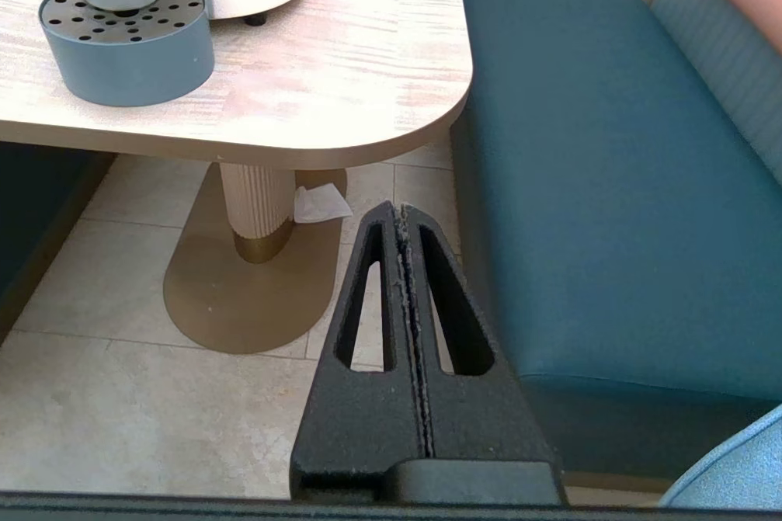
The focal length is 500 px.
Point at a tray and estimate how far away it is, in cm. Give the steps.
Pixel: (127, 62)
Edges: (50, 48), (211, 36)
Apparent size = √((211 - 50)² + (48 - 36)²) = 161 px
Real size ≈ 11.3 cm
Distance from the camera = focal length × real size / apparent size = 500 × 11.3 / 161 = 35.1 cm
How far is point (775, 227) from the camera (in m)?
0.745
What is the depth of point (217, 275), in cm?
113.8
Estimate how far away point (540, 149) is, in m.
0.837
